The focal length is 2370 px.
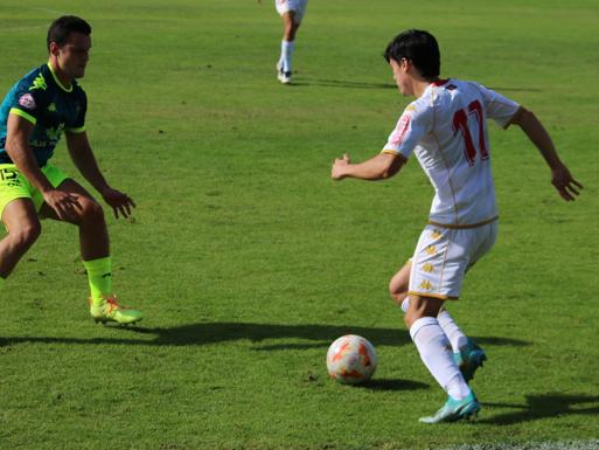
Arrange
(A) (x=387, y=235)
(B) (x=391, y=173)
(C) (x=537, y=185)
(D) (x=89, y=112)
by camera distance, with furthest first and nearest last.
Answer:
(D) (x=89, y=112) → (C) (x=537, y=185) → (A) (x=387, y=235) → (B) (x=391, y=173)

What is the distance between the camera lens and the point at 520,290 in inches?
766

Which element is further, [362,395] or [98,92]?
[98,92]

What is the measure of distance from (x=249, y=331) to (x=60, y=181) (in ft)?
5.89

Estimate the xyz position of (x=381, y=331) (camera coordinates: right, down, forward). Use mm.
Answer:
(592, 770, 17208)

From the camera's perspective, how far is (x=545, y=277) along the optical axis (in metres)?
20.3

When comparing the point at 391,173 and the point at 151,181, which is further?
the point at 151,181

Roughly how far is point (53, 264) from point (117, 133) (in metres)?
12.0

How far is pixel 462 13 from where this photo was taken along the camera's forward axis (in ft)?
242

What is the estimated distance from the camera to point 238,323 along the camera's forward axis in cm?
1756

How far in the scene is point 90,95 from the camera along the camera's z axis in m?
39.0

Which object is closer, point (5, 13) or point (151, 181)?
point (151, 181)

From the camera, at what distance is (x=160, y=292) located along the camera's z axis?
1907cm

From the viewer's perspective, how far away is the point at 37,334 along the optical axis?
661 inches

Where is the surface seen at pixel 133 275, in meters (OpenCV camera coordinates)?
(-1.40, 0.42, 20.04)

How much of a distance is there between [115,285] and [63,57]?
319 centimetres

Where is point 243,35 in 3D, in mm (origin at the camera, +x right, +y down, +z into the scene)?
(-1352, -4562, 57241)

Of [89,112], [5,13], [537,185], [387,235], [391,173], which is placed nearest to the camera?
[391,173]

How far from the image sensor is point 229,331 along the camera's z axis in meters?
17.2

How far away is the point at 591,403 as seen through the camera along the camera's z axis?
47.3ft

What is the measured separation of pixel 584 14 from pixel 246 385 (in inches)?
2446

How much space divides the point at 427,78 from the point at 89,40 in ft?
12.9

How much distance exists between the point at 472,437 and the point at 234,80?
99.7ft
